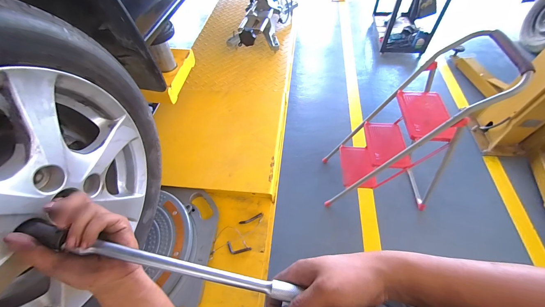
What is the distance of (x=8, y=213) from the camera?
0.277 m

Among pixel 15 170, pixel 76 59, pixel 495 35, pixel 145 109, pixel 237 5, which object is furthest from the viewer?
pixel 237 5

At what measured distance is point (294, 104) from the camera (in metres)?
2.150

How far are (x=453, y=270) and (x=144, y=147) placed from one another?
0.558 m

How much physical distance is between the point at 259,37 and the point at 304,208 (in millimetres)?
1030

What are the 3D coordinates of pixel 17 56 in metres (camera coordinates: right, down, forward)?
(-0.295, -0.112, 0.270)

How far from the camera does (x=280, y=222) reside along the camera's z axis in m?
1.419

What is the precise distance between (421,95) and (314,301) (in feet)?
3.937

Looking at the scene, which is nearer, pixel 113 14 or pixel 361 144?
pixel 113 14

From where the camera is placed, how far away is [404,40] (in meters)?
2.210

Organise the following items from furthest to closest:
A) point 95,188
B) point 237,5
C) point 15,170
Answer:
point 237,5, point 95,188, point 15,170

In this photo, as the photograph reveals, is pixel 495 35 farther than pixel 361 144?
No

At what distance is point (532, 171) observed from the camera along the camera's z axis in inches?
60.07

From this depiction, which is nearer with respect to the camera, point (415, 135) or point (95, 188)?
point (95, 188)

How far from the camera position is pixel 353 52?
7.775ft

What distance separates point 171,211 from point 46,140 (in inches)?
14.86

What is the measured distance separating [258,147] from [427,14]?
2149mm

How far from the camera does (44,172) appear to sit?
13.08 inches

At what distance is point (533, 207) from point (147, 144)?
2177mm

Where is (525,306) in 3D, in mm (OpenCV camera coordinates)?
(235, 142, 217)

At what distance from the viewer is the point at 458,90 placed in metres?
2.022

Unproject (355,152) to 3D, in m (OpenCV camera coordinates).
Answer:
(0.517, -0.006, 1.463)

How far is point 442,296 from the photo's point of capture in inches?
9.57
